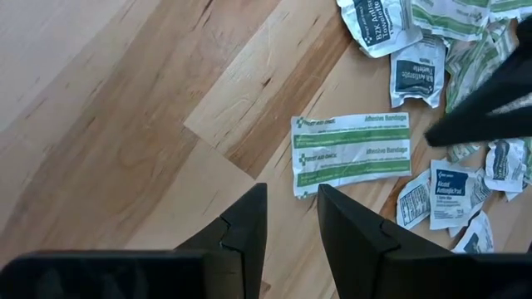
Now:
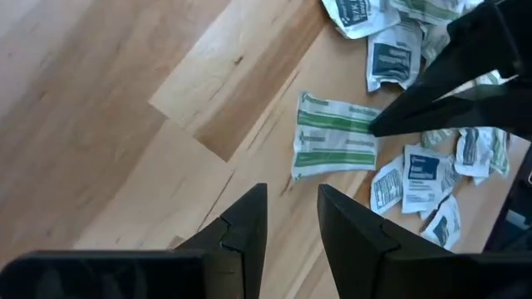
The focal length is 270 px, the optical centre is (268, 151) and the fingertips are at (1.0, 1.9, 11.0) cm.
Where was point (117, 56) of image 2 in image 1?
[157, 82]
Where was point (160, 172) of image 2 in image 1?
[194, 189]
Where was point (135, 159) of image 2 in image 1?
[171, 177]
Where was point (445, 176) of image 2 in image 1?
[474, 191]
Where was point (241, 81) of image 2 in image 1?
[268, 102]
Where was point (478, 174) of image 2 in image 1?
[510, 188]
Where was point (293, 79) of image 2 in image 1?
[318, 98]
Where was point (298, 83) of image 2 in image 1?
[322, 102]
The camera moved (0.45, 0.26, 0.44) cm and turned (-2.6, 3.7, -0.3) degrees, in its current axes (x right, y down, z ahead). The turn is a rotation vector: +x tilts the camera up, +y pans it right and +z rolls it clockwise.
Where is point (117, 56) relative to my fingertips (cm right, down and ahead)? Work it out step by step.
Match in image 1: (157, 82)
Lens distortion: small
With the camera's turn undone = (157, 82) rotated by (2.6, -3.7, 0.3) degrees = (135, 66)
Parallax in x = 135 - 117 = 18 px
Pixels from centre = 135 - 268 = -133 px
Depth = (focal length × move right - pixels from centre × move ahead) / parallax = (270 × 0.45 - (-133) × 0.44) / 18 = (121.5 - (-58.52)) / 18 = 180.02 / 18 = 10.0 cm
Right of the camera = (x - centre x) × depth / focal length = (117 - 268) × 10.0 / 270 = -5.6 cm
Down from the camera = (y - centre y) × depth / focal length = (56 - 151) × 10.0 / 270 = -3.5 cm
From the fingertips = (right, down, depth) - fingertips = (-5.6, -3.5, 10.0) - (1.0, 1.9, 11.0) = (-6.6, -5.4, -1.0) cm
Between the fingers? no
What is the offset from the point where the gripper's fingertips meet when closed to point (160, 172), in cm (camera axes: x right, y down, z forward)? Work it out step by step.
Match in image 1: (194, 189)
Lens distortion: small
With the camera's turn undone = (194, 189) rotated by (2.6, -3.7, 0.3) degrees = (175, 177)
Parallax in x = 175 - 160 = 15 px
Pixels from centre = 175 - 268 = -93 px
Depth = (focal length × move right - pixels from centre × move ahead) / parallax = (270 × 0.45 - (-93) × 0.44) / 15 = (121.5 - (-40.92)) / 15 = 162.42 / 15 = 10.8 cm
Right of the camera = (x - centre x) × depth / focal length = (160 - 268) × 10.8 / 270 = -4.3 cm
Down from the camera = (y - centre y) × depth / focal length = (172 - 151) × 10.8 / 270 = 0.8 cm
From the fingertips = (right, down, depth) - fingertips = (-4.3, 0.8, 10.8) - (1.0, 1.9, 11.0) = (-5.3, -1.1, -0.2) cm
Between the fingers? no
